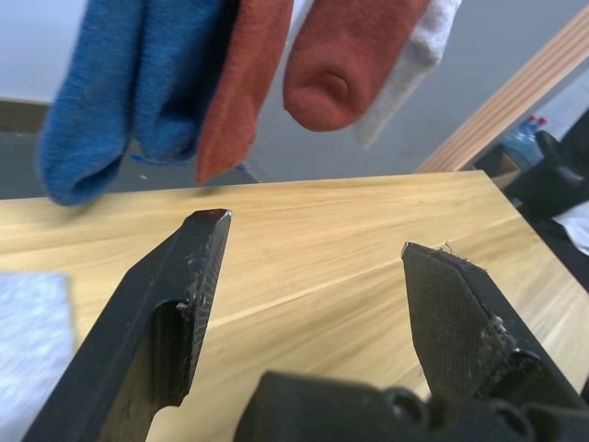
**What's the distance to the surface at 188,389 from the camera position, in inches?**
Looks like 2.8 in.

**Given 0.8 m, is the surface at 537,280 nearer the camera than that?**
yes

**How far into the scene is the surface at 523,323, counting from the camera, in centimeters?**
Close to 6.6 cm.

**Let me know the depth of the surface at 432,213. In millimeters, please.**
Its depth is about 403 mm.

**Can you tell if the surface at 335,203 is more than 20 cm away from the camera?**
yes

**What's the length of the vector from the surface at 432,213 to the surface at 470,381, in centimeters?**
I get 35.6 cm.

